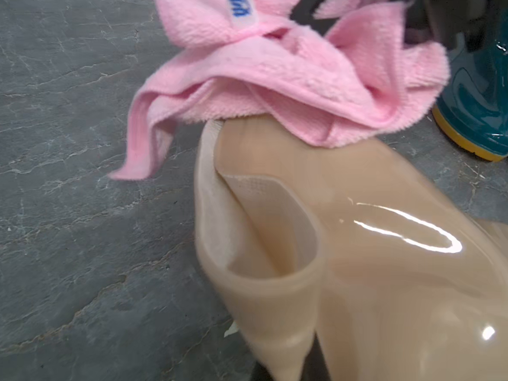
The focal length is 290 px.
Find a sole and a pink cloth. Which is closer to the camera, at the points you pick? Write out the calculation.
Sole: at (459, 139), depth: about 33.4 cm
Pink cloth: at (343, 87), depth: about 13.7 cm
Comparison: 13.7 < 33.4
Answer: pink cloth
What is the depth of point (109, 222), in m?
0.20
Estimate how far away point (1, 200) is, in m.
0.19
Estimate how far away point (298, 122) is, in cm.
15.1
